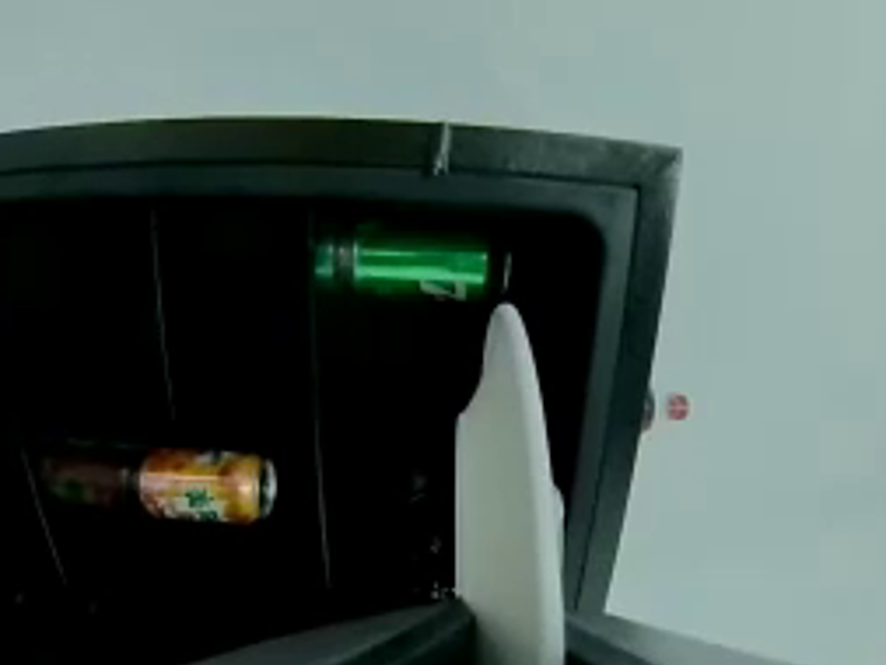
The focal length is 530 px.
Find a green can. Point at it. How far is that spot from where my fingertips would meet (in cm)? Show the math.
Where the fingertips would meet: at (531, 603), depth ≈ 11.0 cm
Green can: at (418, 267), depth ≈ 36.4 cm
Forward = object depth − fingertip depth = 36.4 − 11.0 = 25.4 cm
Right of the fingertips ≈ -6.1 cm
Down from the fingertips ≈ -11.8 cm
Distance = √(forward² + right² + down²) = √(25.4² + (-6.1)² + (-11.8)²) = 28.7 cm
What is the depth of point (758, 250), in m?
0.631
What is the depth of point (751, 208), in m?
0.606
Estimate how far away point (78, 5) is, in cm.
39.8
